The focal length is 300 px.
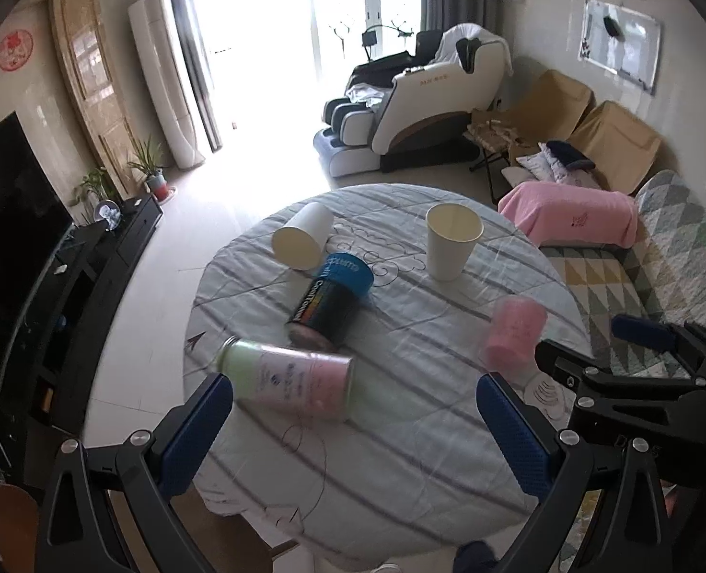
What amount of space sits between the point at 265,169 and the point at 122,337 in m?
1.526

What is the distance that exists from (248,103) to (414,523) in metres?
3.308

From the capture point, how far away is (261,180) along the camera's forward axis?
75.71 inches

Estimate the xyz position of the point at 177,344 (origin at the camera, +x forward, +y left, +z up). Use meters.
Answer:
(1.146, 0.794, -0.262)

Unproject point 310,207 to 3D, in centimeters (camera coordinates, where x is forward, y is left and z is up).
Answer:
(41.8, 6.2, 11.5)

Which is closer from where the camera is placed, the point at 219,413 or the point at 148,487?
the point at 148,487

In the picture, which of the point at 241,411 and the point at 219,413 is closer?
the point at 219,413

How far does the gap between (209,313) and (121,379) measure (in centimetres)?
117.7

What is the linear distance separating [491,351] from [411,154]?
1784 mm

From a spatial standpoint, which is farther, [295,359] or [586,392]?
[295,359]

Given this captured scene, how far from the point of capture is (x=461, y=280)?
0.389 metres

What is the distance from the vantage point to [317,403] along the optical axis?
9.75 inches

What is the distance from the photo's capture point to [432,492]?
22.8 cm

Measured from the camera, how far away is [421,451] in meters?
0.256

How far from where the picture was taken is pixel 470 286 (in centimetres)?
38.0

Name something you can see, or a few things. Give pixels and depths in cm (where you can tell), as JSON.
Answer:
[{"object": "pink towel", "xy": [572, 214], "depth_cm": 75.6}, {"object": "round table", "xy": [406, 429], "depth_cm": 27.2}, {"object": "wooden stool", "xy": [235, 558]}, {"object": "white paper cup", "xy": [452, 245], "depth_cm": 32.6}, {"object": "black TV cabinet", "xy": [71, 281]}, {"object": "pink cup", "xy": [515, 331], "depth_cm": 27.5}]

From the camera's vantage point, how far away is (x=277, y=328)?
355 mm

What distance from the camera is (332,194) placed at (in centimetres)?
52.5
